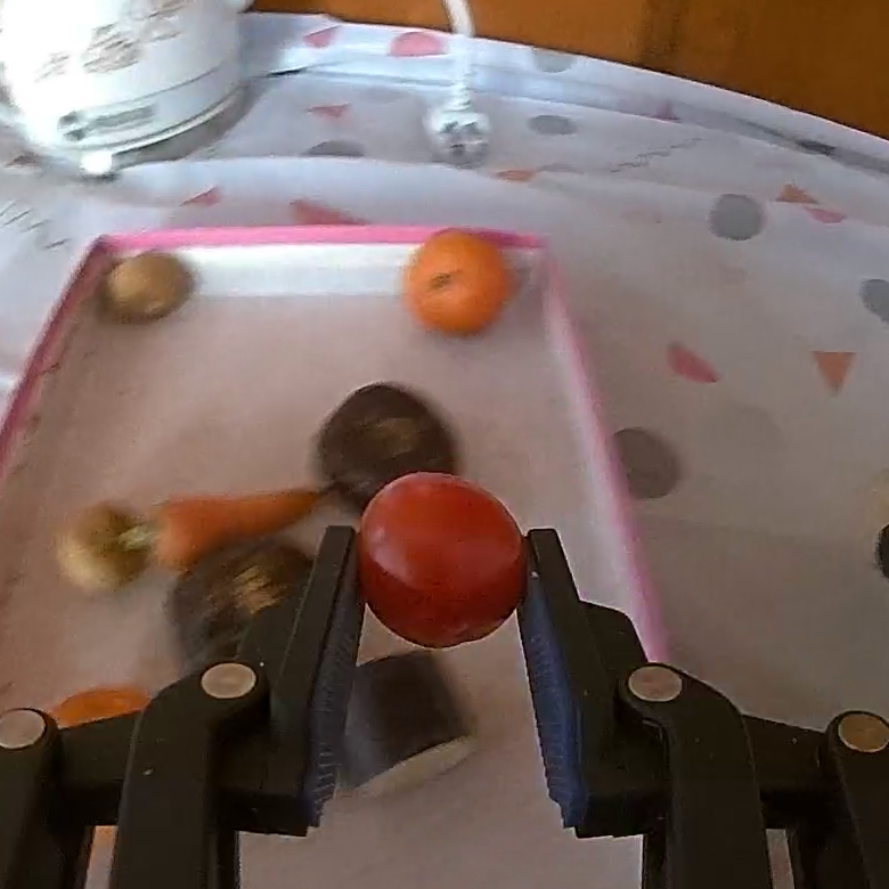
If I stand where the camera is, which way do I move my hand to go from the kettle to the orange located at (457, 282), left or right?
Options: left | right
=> right
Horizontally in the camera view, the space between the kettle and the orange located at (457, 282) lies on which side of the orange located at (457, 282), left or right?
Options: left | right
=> left
